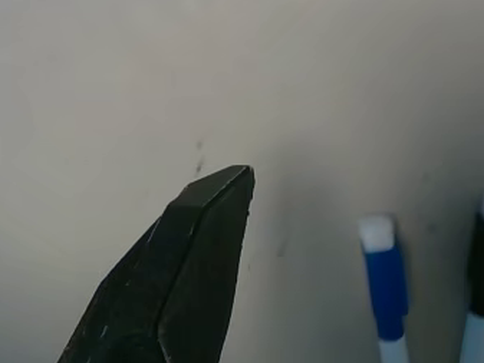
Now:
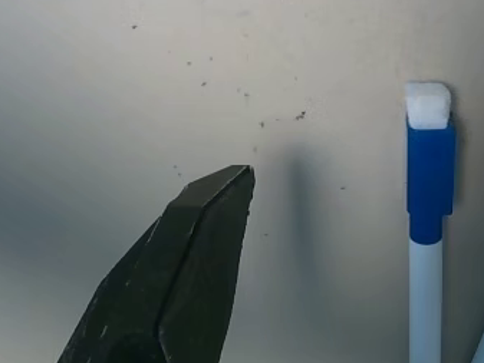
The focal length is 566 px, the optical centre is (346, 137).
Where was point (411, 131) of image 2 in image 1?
[367, 255]
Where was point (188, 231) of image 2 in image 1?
on the gripper
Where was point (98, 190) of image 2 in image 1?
hidden
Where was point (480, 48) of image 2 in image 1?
[407, 185]
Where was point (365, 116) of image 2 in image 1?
[329, 248]
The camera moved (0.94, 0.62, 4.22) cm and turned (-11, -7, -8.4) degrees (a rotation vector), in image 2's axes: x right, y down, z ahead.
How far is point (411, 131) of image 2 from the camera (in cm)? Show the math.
Same point in image 1: (367, 255)
Lens distortion: small
Without the rotation = (367, 255) rotated by (11, 7, 8.4) degrees = (426, 152)
Shift in y = 152 - 131 = 21 px
Pixels from centre = 152 - 137 = 15 px
Depth = (focal length · move down - pixels from centre · move ahead) / shift = (566 · 0.62 - 15 · 4.22) / 21 = (350.92 - 63.3) / 21 = 287.62 / 21 = 13.7 cm
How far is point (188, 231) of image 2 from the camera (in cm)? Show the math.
Same point in image 1: it moves with the camera, so can't triangulate
Estimated depth ≈ 9.5 cm
